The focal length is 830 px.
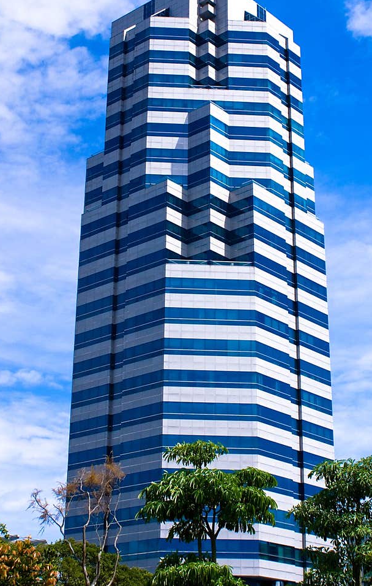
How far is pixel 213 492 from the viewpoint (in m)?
42.5

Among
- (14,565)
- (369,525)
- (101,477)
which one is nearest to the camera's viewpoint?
(14,565)

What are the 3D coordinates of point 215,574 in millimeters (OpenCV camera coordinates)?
(1407, 13561, 40481)

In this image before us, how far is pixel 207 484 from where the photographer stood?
140ft

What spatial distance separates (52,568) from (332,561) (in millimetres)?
16509

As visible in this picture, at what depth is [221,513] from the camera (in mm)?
43442

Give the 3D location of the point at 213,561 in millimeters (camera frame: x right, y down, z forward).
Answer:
(1373, 13476, 42136)

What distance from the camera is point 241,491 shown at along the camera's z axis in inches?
1690

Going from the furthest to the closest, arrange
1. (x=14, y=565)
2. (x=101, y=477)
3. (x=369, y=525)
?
(x=101, y=477), (x=369, y=525), (x=14, y=565)

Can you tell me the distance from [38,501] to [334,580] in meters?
20.3

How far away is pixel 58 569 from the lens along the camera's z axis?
228 feet

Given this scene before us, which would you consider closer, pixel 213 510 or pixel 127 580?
pixel 213 510

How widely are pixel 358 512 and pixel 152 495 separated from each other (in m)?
13.8

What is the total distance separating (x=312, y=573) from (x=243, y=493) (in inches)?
414

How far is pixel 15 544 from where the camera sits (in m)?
40.6

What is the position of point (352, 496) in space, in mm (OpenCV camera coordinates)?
(10062, 12337, 50533)

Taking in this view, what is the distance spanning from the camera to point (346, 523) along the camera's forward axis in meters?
49.5

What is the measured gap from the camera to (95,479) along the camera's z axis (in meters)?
64.8

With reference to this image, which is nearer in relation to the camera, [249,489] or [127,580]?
[249,489]

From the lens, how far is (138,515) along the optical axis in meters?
45.7

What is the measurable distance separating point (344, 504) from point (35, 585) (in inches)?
808

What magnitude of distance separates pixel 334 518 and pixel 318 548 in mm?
3636
